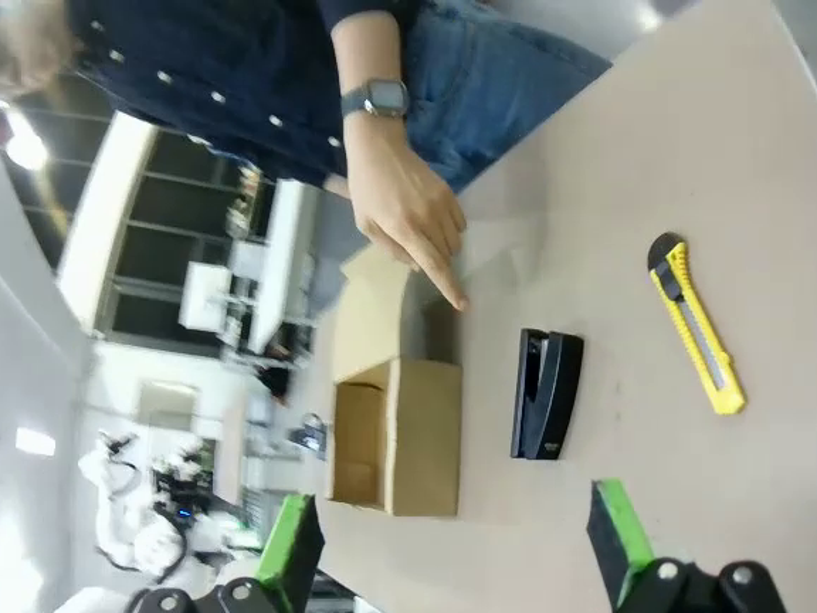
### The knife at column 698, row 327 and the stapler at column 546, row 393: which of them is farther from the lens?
That would be the stapler.

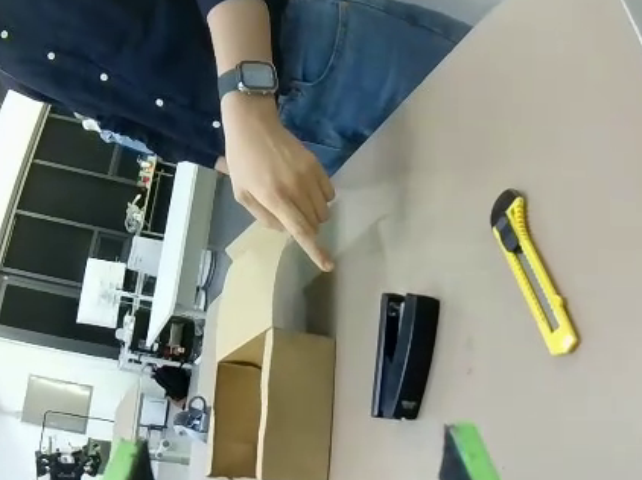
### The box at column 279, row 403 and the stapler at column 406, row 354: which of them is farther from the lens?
That would be the box.

